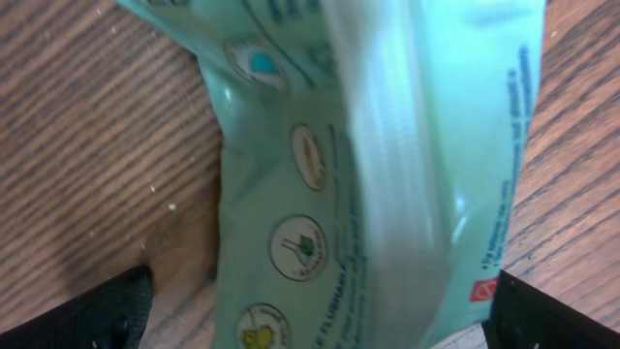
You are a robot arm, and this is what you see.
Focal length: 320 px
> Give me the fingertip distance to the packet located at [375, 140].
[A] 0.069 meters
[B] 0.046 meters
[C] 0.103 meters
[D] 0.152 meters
[A] 0.069 meters
